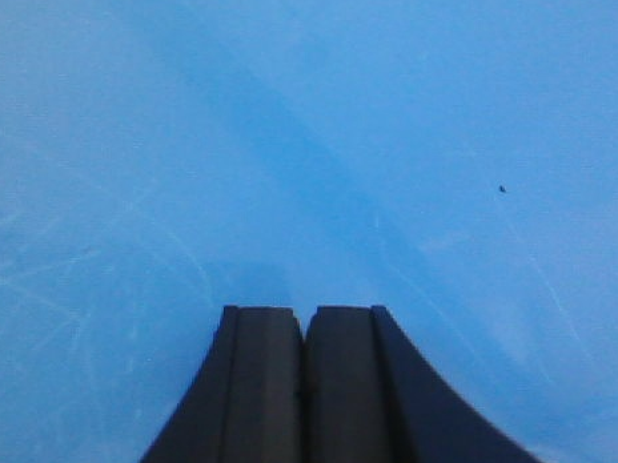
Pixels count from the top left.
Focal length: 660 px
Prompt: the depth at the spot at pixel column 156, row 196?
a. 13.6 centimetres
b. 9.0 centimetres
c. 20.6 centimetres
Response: a. 13.6 centimetres

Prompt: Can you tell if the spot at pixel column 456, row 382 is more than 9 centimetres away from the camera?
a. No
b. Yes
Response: b. Yes

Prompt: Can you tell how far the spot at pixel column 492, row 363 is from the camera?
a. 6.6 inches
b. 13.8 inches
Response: a. 6.6 inches

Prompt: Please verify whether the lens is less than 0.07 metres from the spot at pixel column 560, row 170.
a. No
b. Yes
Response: a. No

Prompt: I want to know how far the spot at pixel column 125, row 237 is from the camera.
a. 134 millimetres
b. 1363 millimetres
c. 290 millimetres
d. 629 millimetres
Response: a. 134 millimetres

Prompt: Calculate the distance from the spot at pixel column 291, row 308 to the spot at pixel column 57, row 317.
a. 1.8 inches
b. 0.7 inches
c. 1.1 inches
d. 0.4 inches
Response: a. 1.8 inches

